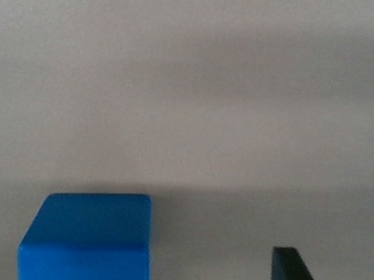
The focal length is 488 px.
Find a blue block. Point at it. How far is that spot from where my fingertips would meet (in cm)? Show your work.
Where the fingertips would meet: pixel (135, 259), depth ≈ 16.4 cm
Blue block: pixel (87, 273), depth ≈ 17.7 cm
Ahead = object depth - fingertip depth = 17.7 - 16.4 = 1.3 cm
Right of the fingertips ≈ -1.9 cm
Down from the fingertips ≈ 1.0 cm
Total distance = √(ahead² + right² + down²) = √(1.3² + (-1.9)² + 1.0²) = 2.5 cm
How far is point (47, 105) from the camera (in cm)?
22.0
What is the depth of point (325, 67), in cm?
21.5
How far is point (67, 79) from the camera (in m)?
0.218
